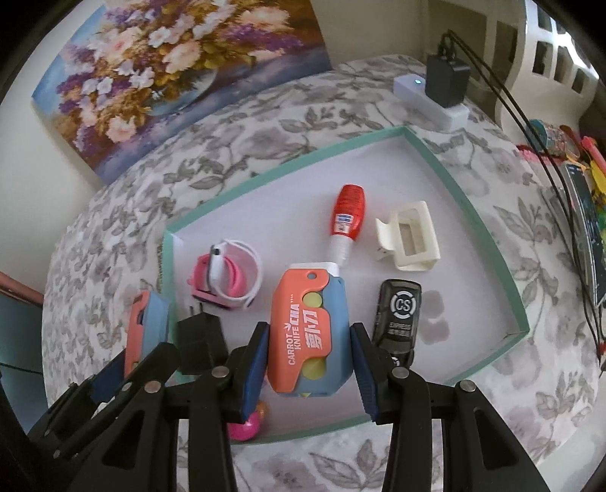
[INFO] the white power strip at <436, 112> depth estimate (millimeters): 215
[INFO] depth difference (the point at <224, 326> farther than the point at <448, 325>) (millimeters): 47
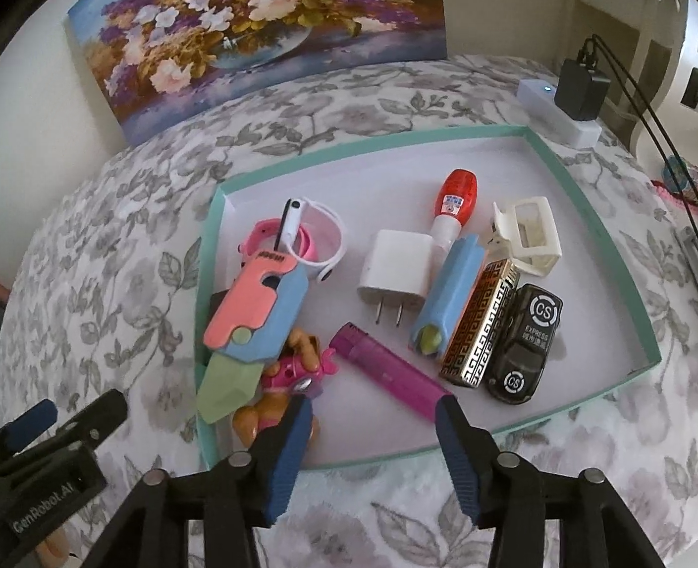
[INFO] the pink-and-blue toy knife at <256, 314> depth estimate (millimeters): 157
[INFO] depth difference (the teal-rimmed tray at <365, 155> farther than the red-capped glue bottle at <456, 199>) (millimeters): 48
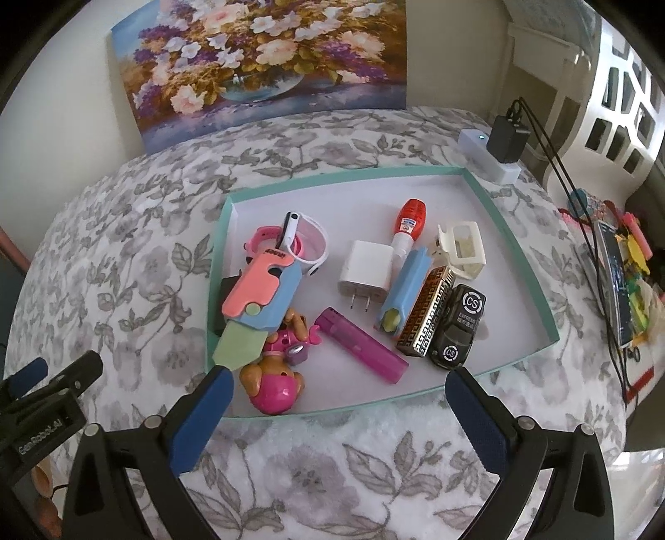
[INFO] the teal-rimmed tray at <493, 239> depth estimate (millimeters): 242
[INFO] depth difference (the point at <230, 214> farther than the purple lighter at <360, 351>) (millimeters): 71
